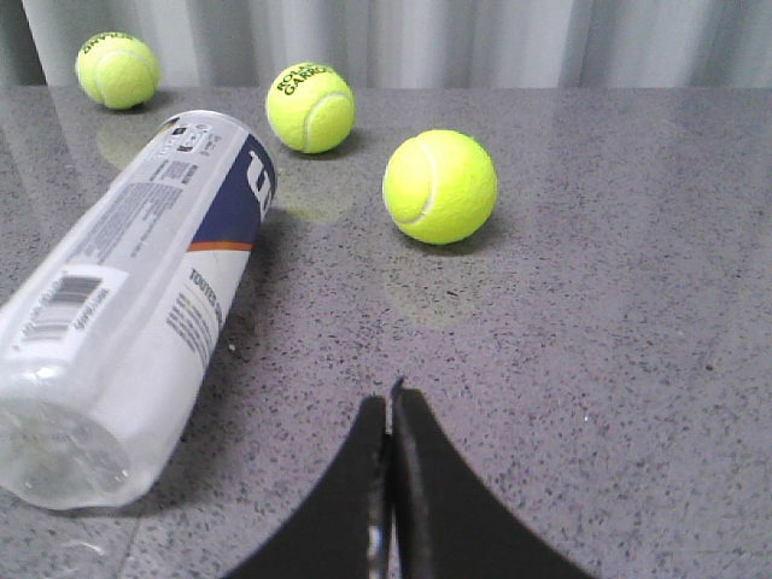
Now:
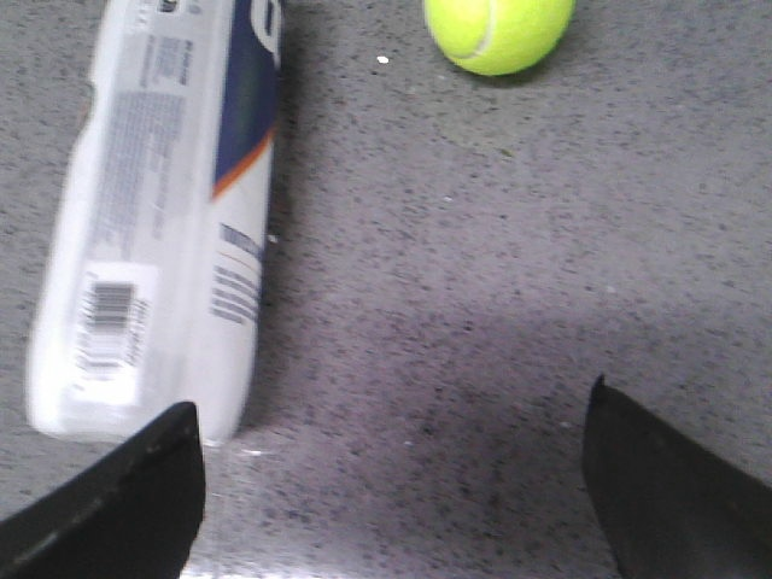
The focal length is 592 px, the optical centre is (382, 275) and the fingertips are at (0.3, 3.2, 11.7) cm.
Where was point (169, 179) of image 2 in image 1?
[155, 226]
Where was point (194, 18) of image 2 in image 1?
[203, 157]
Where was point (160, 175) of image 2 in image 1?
[148, 224]
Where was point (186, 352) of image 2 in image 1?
[134, 340]
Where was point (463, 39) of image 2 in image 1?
[412, 201]
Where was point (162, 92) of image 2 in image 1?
[166, 184]
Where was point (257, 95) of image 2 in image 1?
[242, 213]
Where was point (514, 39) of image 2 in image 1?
[452, 199]
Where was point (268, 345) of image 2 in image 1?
[209, 429]
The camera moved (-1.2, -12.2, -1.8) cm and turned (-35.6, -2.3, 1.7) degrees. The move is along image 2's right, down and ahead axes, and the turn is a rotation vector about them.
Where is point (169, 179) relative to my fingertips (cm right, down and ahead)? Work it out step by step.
Same point in image 1: (155, 226)
Lens distortion: small
Without the rotation = (155, 226) rotated by (35.6, 2.3, -1.7) degrees = (111, -212)
Shift in y = -212 - 179 = -391 px
Pixels from centre = -212 - 275 = -487 px
Depth = (focal length * move down - pixels from centre * move ahead) / shift = (592 * (-12.2) - (-487) * (-1.8)) / (-391) = (-7222.4 - 876.6) / (-391) = -8099 / (-391) = 20.7 cm
Right of the camera = (x - centre x) * depth / focal length = (169 - 382) * 20.7 / 592 = -7.4 cm
Down from the camera = (y - centre y) * depth / focal length = (179 - 275) * 20.7 / 592 = -3.4 cm
From the fingertips = (right, down, depth) - fingertips = (-7.4, -3.4, 20.7) - (0.3, 3.2, 11.7) = (-7.7, -6.6, 9.0) cm
Would closing now pinch that exact spot? no
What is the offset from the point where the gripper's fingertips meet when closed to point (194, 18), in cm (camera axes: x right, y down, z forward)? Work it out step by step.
Same point in image 1: (203, 157)
Lens distortion: small
Without the rotation = (203, 157) rotated by (35.6, 2.3, -1.7) degrees = (148, -341)
Shift in y = -341 - 18 = -359 px
Pixels from centre = -341 - 275 = -616 px
Depth = (focal length * move down - pixels from centre * move ahead) / shift = (592 * (-12.2) - (-616) * (-1.8)) / (-359) = (-7222.4 - 1108.8) / (-359) = -8331.2 / (-359) = 23.2 cm
Right of the camera: about -7.3 cm
Down from the camera: about -9.9 cm
From the fingertips = (right, down, depth) - fingertips = (-7.3, -9.9, 23.2) - (0.3, 3.2, 11.7) = (-7.6, -13.1, 11.5) cm
Would closing now pinch that exact spot? no
